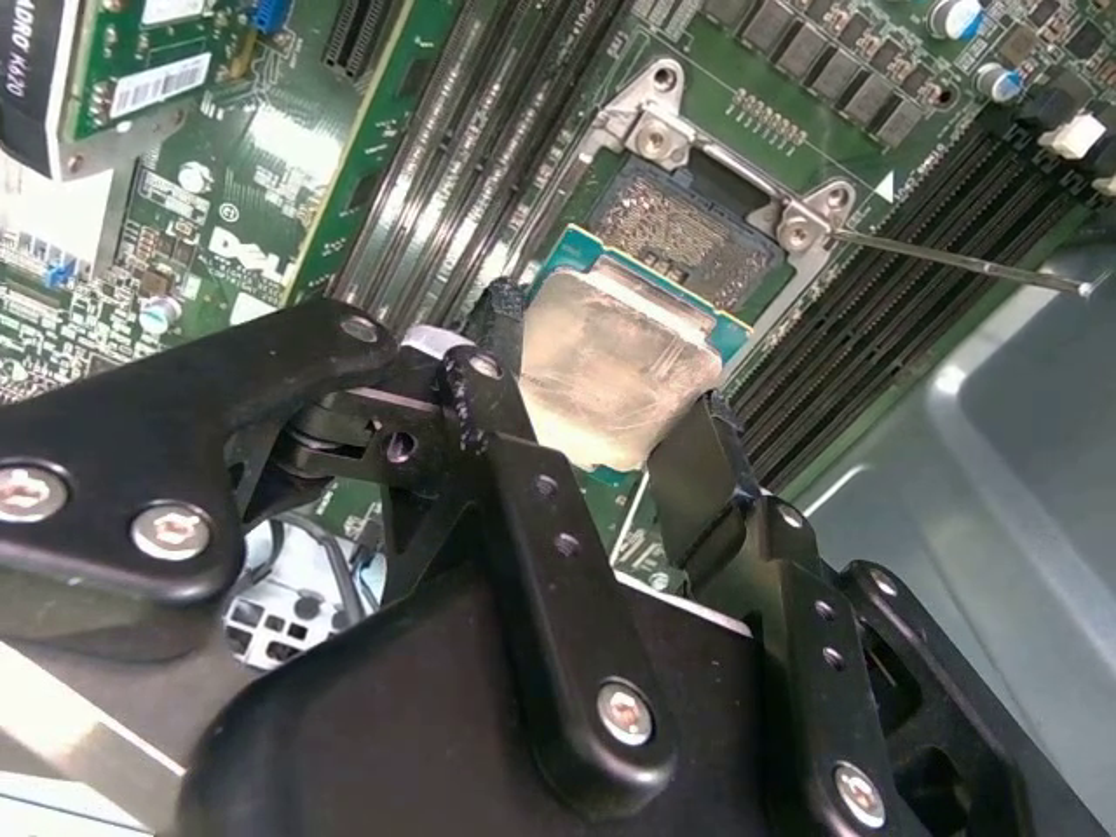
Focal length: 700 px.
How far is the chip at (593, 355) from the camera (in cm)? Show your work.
Real span ≈ 4.0 cm
Opposite edges: (523, 314), (683, 407)
Apparent span = √((683 - 523)² + (407 - 314)²) = 185 px
Distance from the camera = focal length × real span / apparent span = 700 × 4.0 / 185 = 15.1 cm
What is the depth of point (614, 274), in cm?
13.6
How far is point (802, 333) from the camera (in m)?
0.20
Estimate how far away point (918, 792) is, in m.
0.09
